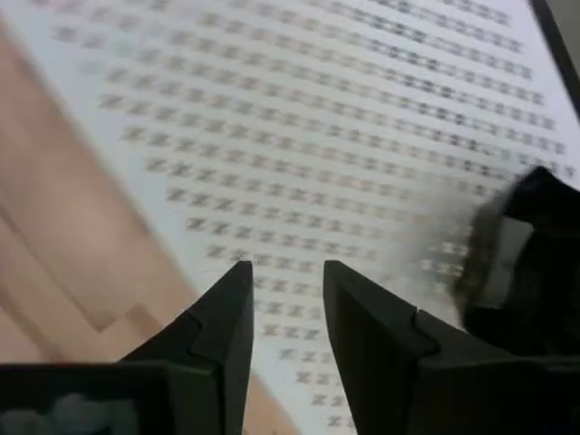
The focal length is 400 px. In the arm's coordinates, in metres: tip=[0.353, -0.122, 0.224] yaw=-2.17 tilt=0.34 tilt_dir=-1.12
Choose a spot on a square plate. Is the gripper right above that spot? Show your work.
Square plate: at (558, 261)
Going straight down, the gripper lands at: (254, 244)
Offset right in the image ≈ 0.156 m
Offset up in the image ≈ -0.011 m
Image right, in the arm's axes = (cos(yaw), sin(yaw)) = (cos(-2.17), sin(-2.17)) = (-0.564, -0.826)
Image up, in the arm's axes = (-sin(yaw), cos(yaw)) = (0.826, -0.564)
Move = offset right × image right + offset up × image up = 0.156 × (-0.564, -0.826) + (-0.011) × (0.826, -0.564) = (-0.097, -0.123) m
Target = tip + move = (0.353, -0.122) + (-0.097, -0.123) = (0.256, -0.245) m
Length of the move = √((-0.097)² + (-0.123)²) = 0.157 m
Lined up (within 0.02 m)? 0.157 ≥ 0.02, so no
